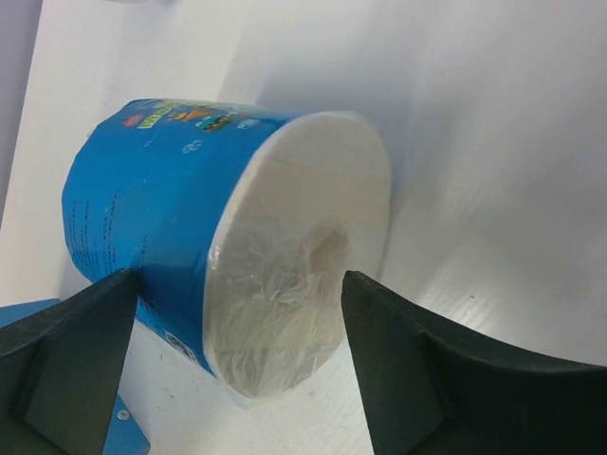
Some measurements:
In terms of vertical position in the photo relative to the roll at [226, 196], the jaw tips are further down.
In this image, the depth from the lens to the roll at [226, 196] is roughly 12 cm.
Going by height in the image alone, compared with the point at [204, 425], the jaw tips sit higher.
